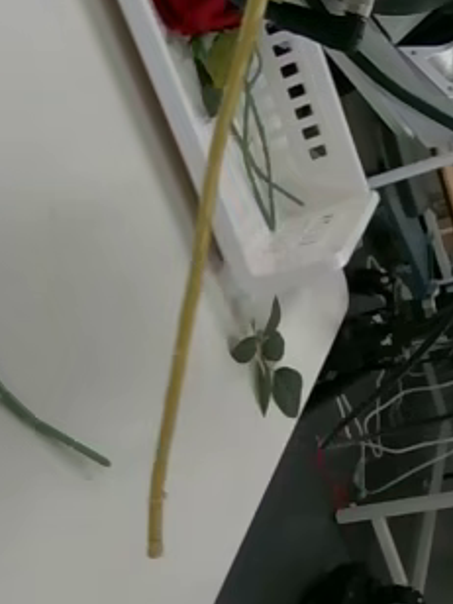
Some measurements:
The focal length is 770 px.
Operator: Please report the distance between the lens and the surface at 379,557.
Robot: It's 122.6 in away.
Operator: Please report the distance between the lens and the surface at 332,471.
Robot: It's 114.7 in away.
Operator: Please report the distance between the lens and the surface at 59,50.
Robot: It's 23.9 in away.
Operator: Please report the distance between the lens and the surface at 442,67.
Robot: It's 14.4 in away.
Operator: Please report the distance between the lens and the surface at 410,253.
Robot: It's 180.7 in away.
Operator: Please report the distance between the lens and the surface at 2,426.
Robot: It's 17.4 in away.
